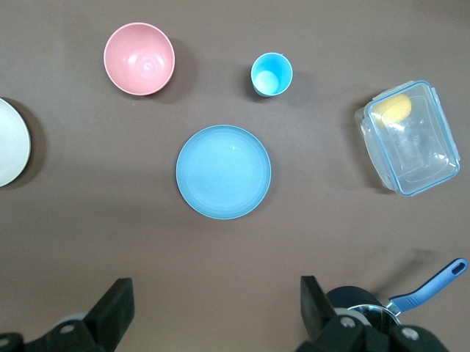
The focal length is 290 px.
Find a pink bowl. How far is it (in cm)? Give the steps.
Position in the image: (139, 53)
Endpoints: (103, 59), (174, 59)
Size in pixels = 174 - 103 = 71 px
True size ≈ 13.5 cm
Depth = focal length · true size / size in pixels = 290 · 13.5 / 71 = 55.1 cm
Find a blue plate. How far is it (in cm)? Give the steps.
Position in the image: (222, 165)
Endpoints: (176, 172), (270, 172)
Size in pixels = 270 - 176 = 94 px
True size ≈ 20.1 cm
Depth = focal length · true size / size in pixels = 290 · 20.1 / 94 = 62.0 cm
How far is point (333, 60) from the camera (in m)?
0.599
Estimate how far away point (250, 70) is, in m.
0.599
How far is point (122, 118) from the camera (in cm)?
60.5
